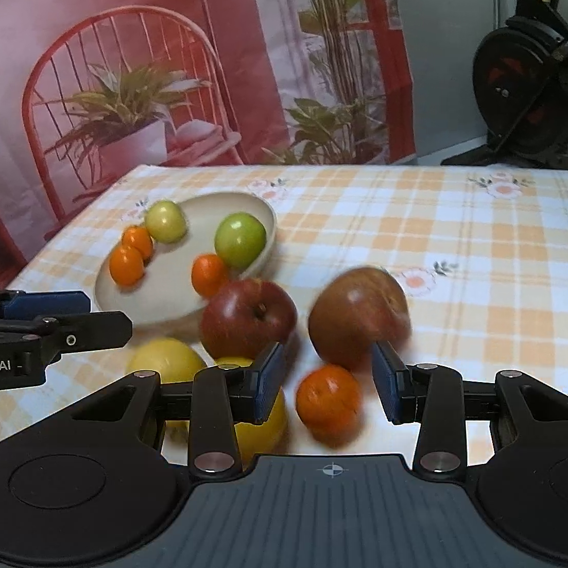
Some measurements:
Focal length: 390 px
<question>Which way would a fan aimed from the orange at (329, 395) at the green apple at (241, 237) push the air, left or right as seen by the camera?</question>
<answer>left</answer>
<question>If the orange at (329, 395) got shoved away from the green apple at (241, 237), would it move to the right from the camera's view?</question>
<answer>yes</answer>
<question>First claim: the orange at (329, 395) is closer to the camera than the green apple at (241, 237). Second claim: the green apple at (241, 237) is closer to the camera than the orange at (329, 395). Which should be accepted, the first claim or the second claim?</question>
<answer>the first claim</answer>
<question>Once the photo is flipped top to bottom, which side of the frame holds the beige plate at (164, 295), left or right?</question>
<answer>left</answer>
